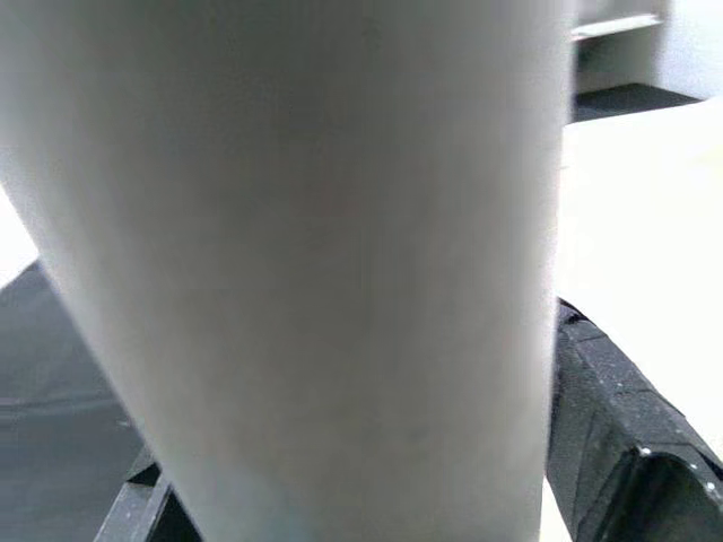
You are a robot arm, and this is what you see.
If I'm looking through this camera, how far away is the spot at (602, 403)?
About 0.062 m
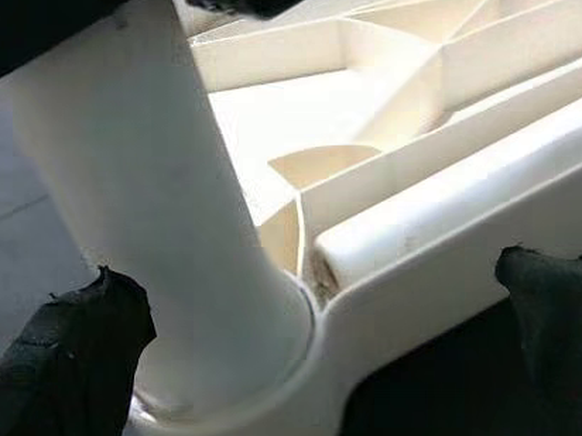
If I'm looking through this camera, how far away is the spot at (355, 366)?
About 0.155 m
